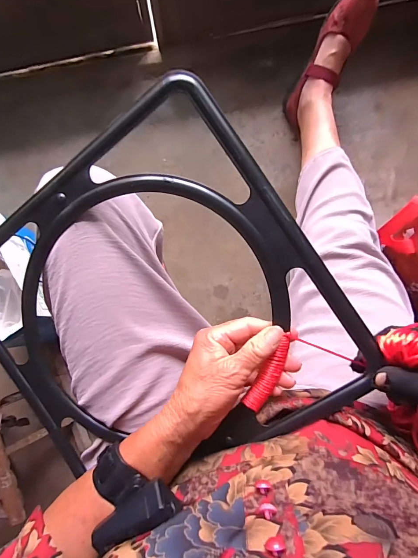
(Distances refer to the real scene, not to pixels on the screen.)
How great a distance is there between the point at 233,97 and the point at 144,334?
745 mm

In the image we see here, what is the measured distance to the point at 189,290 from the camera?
0.803 metres

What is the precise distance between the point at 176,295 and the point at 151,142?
61.3 centimetres

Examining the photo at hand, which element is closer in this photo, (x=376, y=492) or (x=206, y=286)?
(x=376, y=492)

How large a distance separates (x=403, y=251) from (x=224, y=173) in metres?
0.438

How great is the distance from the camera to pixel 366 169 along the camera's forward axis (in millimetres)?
839

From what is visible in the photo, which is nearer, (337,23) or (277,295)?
(277,295)

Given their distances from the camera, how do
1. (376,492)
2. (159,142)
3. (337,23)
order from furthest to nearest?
(159,142) → (337,23) → (376,492)

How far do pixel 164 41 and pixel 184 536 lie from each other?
1010 millimetres

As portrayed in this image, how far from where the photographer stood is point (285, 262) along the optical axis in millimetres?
300

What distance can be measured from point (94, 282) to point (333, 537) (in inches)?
10.54

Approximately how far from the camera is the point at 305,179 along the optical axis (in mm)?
673

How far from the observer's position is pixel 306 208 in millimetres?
650

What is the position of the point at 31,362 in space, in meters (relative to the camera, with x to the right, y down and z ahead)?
(-0.192, 0.091, 0.329)

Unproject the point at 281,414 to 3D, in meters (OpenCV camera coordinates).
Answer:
(0.066, 0.127, 0.303)

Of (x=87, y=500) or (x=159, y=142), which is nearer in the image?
(x=87, y=500)

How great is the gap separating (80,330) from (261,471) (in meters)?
0.204

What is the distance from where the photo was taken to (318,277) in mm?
296

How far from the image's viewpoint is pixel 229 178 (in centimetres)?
84.8

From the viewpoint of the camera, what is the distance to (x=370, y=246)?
530 mm

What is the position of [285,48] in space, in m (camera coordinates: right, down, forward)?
(0.183, -0.567, 0.891)

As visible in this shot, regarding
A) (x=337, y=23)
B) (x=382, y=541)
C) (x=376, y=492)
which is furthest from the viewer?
(x=337, y=23)

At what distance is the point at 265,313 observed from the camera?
794 mm
